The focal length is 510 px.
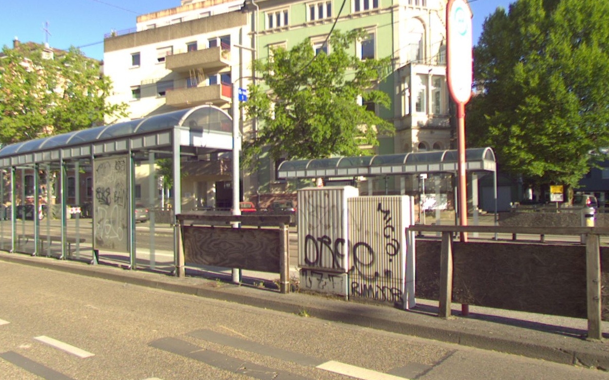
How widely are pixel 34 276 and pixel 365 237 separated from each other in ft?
22.8

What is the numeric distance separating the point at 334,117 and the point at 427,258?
72.0ft

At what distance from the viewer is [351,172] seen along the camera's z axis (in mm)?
18802

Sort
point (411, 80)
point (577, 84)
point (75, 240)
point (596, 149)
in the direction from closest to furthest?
point (75, 240)
point (577, 84)
point (596, 149)
point (411, 80)

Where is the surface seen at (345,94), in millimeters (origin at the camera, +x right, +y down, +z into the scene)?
(2348, -5395, 29677)

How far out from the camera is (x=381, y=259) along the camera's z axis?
6.36 meters

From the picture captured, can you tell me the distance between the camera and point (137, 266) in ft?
33.1

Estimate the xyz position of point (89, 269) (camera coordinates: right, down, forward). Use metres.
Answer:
(-4.19, 1.51, 9.70)

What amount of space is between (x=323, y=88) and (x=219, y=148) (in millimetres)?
22118

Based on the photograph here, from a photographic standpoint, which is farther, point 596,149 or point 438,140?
point 438,140

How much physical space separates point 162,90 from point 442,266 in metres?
39.1

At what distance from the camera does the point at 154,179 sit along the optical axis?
913cm

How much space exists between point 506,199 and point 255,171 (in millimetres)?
27528

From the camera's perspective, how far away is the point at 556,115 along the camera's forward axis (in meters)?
26.7

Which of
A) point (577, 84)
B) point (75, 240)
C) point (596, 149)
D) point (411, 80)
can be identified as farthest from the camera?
point (411, 80)

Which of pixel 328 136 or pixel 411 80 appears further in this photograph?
pixel 411 80

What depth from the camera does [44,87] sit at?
138 feet

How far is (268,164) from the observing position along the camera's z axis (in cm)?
3732

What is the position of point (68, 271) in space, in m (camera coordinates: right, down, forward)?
(-4.76, 1.60, 10.00)

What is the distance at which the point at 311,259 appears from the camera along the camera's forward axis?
691 cm

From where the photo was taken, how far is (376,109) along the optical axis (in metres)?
34.0

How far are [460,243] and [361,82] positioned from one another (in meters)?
25.4

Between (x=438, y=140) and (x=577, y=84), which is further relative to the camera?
(x=438, y=140)
